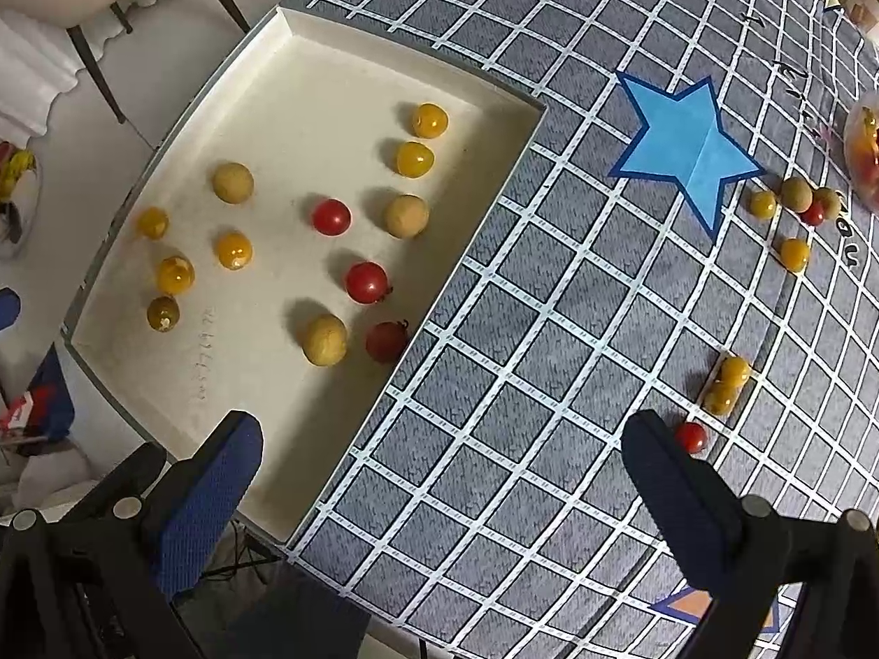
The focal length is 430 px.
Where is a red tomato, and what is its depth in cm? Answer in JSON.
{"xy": [367, 284], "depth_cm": 22.5}
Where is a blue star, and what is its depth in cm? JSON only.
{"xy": [682, 145], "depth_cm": 25.2}
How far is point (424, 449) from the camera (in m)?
0.233
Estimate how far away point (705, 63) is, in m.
0.260
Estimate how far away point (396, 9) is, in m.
0.277
